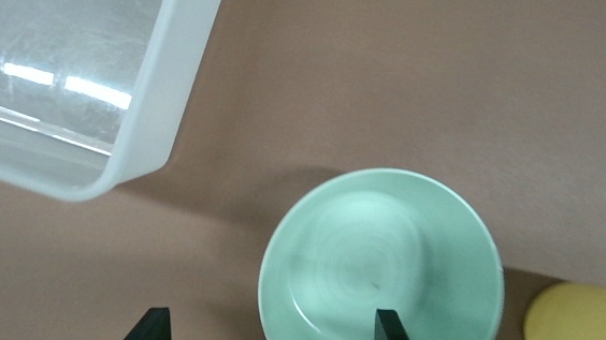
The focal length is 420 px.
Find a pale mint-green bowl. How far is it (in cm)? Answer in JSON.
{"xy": [378, 237], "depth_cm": 24.4}
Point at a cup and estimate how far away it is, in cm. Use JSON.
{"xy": [581, 327], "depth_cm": 20.9}
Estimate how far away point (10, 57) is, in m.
0.228
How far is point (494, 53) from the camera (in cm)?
24.7
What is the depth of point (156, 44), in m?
0.140
